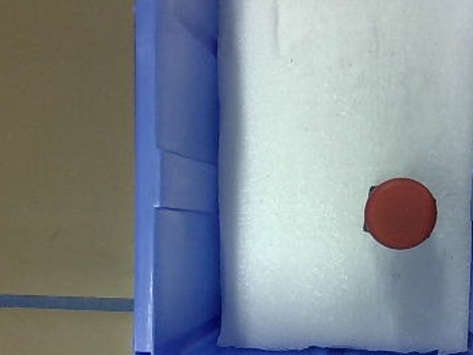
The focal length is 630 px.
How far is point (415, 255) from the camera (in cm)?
41.2
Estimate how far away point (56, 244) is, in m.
0.472
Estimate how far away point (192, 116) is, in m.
0.374
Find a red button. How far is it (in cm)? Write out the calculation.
Position in the image: (401, 210)
Opposite edges: (364, 213), (436, 213)
Apparent span = 436 − 364 = 72 px
Actual span ≈ 3.8 cm
Depth = focal length × actual span / apparent span = 630 × 3.8 / 72 = 33.2 cm
